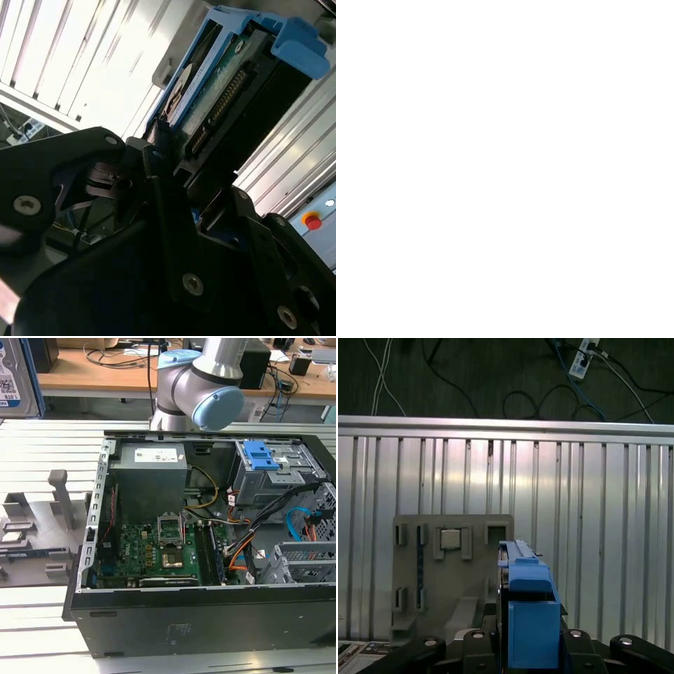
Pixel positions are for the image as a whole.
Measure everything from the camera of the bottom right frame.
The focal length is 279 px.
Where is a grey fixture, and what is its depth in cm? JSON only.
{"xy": [453, 576], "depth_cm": 47.6}
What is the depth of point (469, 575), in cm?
47.5
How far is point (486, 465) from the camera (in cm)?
49.1
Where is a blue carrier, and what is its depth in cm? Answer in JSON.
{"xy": [525, 604], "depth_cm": 11.2}
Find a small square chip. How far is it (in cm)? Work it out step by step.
Location: (449, 539)
Endpoints: (440, 539), (460, 539)
Apparent size = 460 − 440 = 20 px
Actual size ≈ 3.4 cm
Distance = focal length × actual size ÷ apparent size = 279 × 3.4 ÷ 20 = 47.4 cm
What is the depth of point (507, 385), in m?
1.342
